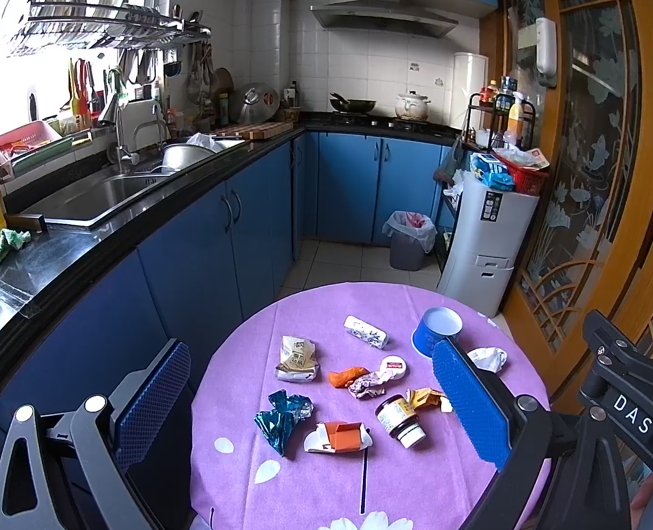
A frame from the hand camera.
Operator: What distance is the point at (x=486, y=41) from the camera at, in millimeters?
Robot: Approximately 1388 millimeters.
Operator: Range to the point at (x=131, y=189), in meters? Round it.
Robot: Estimated at 0.75 meters.
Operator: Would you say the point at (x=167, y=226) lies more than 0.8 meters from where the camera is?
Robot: No
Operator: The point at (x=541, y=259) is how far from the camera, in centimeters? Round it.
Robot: Maybe 110 centimeters.
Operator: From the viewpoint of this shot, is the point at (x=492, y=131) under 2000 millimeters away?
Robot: Yes
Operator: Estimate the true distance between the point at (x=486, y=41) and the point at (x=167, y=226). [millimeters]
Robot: About 2266 millimeters.
